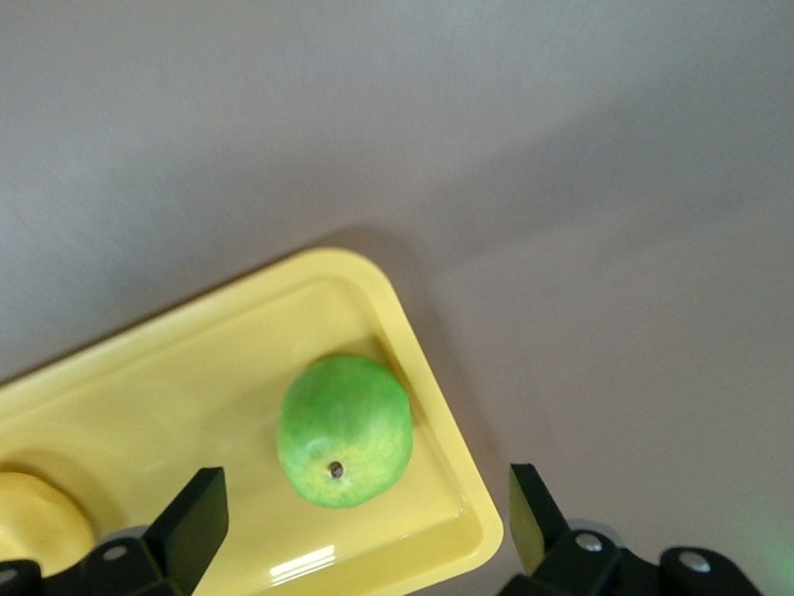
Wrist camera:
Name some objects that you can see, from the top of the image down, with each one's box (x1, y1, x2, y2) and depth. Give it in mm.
1. yellow tray: [0, 248, 502, 596]; 312 mm
2. green apple: [277, 355, 413, 508]; 248 mm

